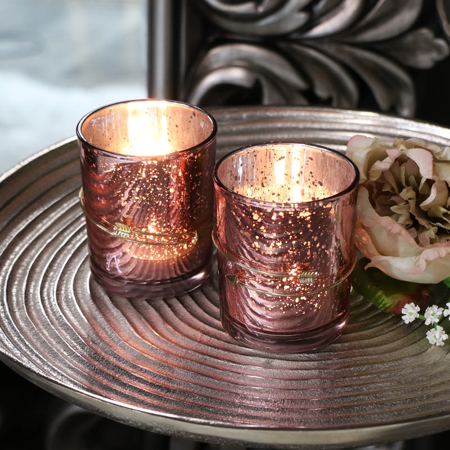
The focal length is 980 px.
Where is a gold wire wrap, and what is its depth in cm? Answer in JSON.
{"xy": [300, 277], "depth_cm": 47.9}
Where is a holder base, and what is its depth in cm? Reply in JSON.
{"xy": [284, 338], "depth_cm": 49.2}
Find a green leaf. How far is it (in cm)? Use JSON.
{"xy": [394, 289], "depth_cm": 52.2}
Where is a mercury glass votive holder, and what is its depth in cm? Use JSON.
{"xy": [286, 244], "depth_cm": 47.4}
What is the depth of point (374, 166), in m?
0.504
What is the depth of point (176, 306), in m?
0.527
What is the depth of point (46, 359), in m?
0.475
